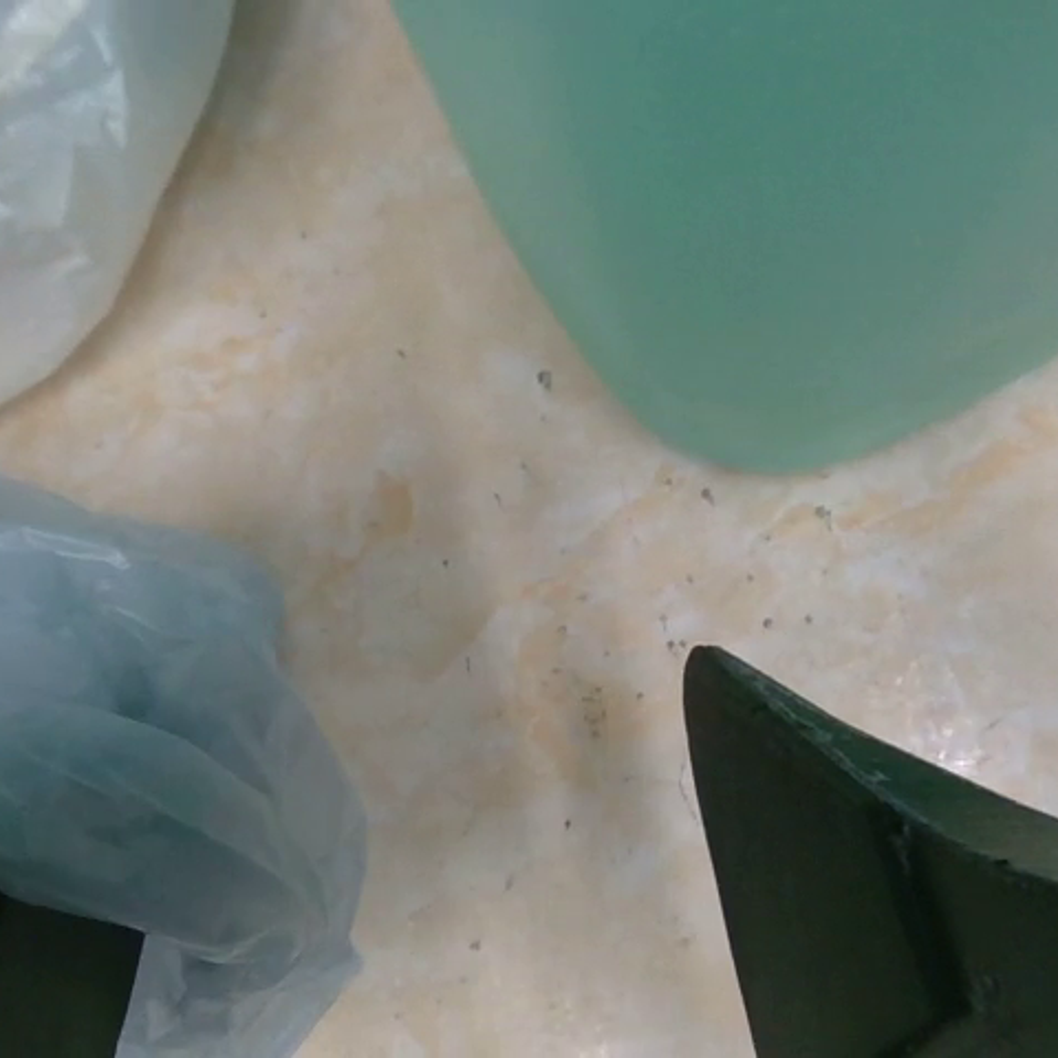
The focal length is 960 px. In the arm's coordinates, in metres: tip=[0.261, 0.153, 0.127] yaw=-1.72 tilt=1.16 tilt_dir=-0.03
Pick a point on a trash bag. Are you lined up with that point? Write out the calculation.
Trash bag: at (36, 726)
Spot straight below the gripper: (550, 722)
Offset right in the image ~ -0.031 m
Offset up in the image ~ -0.013 m
Image right, in the arm's axes = (cos(yaw), sin(yaw)) = (cos(-1.72), sin(-1.72)) = (-0.149, -0.989)
Image up, in the arm's axes = (-sin(yaw), cos(yaw)) = (0.989, -0.149)
Move = offset right * image right + offset up * image up = -0.031 * (-0.149, -0.989) + (-0.013) * (0.989, -0.149) = (-0.008, 0.033) m
New position = tip + move = (0.261, 0.153) + (-0.008, 0.033) = (0.253, 0.186) m
Length of the move = sqrt((-0.008)**2 + 0.033**2) = 0.034 m
Lined up (within 0.02 m)? 0.034 >= 0.02, so no
